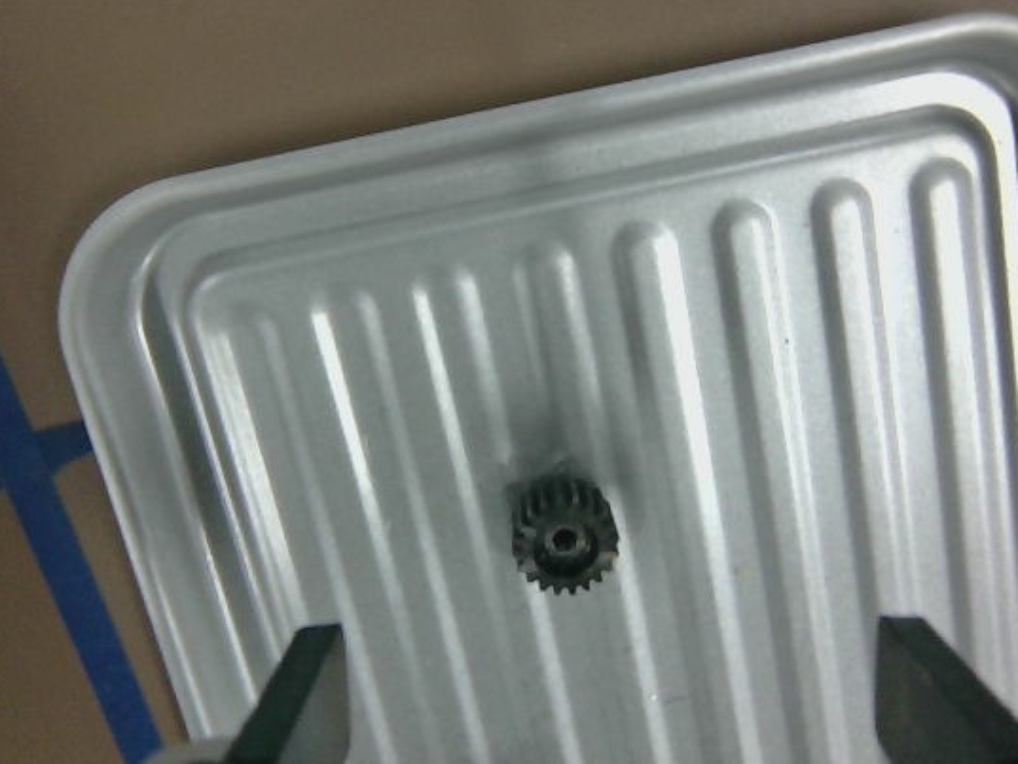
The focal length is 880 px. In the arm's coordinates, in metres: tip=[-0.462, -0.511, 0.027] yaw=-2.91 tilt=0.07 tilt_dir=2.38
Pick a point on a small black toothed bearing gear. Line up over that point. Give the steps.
Small black toothed bearing gear: pixel (563, 527)
Going straight down, the gripper lands at: (591, 576)
Offset right in the picture: about -0.006 m
Offset up in the picture: about 0.015 m
Picture right, in the arm's axes = (cos(yaw), sin(yaw)) = (cos(-2.91), sin(-2.91)) = (-0.973, -0.230)
Picture up, in the arm's axes = (-sin(yaw), cos(yaw)) = (0.230, -0.973)
Move = offset right * picture right + offset up * picture up = -0.006 * (-0.973, -0.230) + 0.015 * (0.230, -0.973) = (0.009, -0.013) m
Target = tip + move = (-0.462, -0.511) + (0.009, -0.013) = (-0.453, -0.524) m
Distance to move = sqrt(0.009^2 + (-0.013)^2) = 0.016 m
Lined up to begin with (within 0.02 m)? 0.016 < 0.02, so yes
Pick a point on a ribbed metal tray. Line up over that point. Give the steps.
Ribbed metal tray: pixel (804, 291)
Going straight down, the gripper lands at: (591, 576)
Offset right in the picture: about 0.043 m
Offset up in the picture: about 0.061 m
Picture right, in the arm's axes = (cos(yaw), sin(yaw)) = (cos(-2.91), sin(-2.91)) = (-0.973, -0.230)
Picture up, in the arm's axes = (-sin(yaw), cos(yaw)) = (0.230, -0.973)
Move = offset right * picture right + offset up * picture up = 0.043 * (-0.973, -0.230) + 0.061 * (0.230, -0.973) = (-0.028, -0.069) m
Target = tip + move = (-0.462, -0.511) + (-0.028, -0.069) = (-0.490, -0.580) m
Distance to move = sqrt((-0.028)^2 + (-0.069)^2) = 0.074 m
Lined up to begin with (within 0.02 m)? 0.074 >= 0.02, so no
